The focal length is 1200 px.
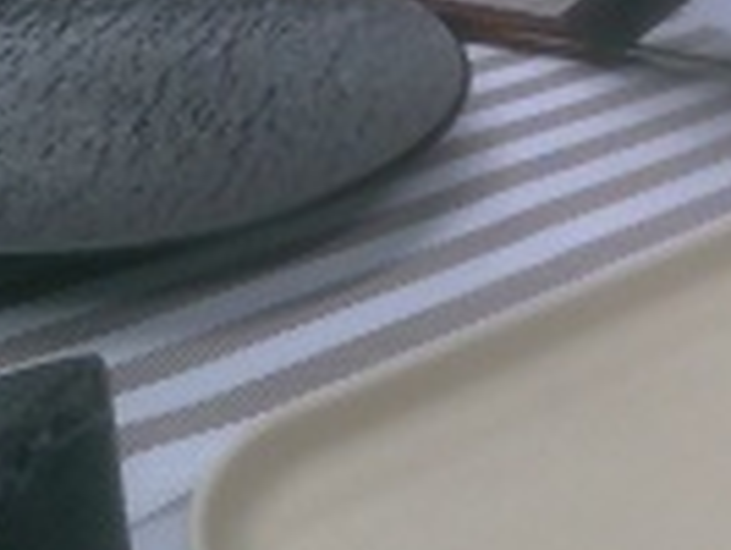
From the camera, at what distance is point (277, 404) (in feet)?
0.834

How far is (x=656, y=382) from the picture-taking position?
0.826 feet

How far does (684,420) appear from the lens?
24.1cm

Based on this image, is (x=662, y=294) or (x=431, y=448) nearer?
(x=431, y=448)

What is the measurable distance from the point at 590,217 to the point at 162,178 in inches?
4.45

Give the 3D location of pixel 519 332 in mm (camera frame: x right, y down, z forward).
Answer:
(34, 13, 257)

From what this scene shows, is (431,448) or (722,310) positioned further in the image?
(722,310)

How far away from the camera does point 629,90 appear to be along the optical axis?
390 millimetres

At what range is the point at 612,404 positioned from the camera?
246 mm

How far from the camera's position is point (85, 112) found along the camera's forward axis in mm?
364

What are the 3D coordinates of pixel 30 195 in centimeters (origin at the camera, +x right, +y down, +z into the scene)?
(-8.2, -1.9, 31.6)

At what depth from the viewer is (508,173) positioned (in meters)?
0.341

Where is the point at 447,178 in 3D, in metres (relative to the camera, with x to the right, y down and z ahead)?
(0.024, -0.027, 0.339)

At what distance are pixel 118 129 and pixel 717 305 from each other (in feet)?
0.582

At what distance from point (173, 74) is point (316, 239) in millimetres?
101

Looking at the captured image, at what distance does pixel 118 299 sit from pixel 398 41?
0.440 ft

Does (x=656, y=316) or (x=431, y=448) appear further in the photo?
(x=656, y=316)

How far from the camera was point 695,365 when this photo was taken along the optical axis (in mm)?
256

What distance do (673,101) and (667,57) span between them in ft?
0.118

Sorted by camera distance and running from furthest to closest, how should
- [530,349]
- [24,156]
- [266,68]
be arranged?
[266,68] > [24,156] > [530,349]

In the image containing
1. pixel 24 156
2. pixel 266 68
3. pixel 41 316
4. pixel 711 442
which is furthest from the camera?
pixel 266 68

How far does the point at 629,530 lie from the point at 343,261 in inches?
4.46

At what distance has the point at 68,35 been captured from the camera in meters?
0.403
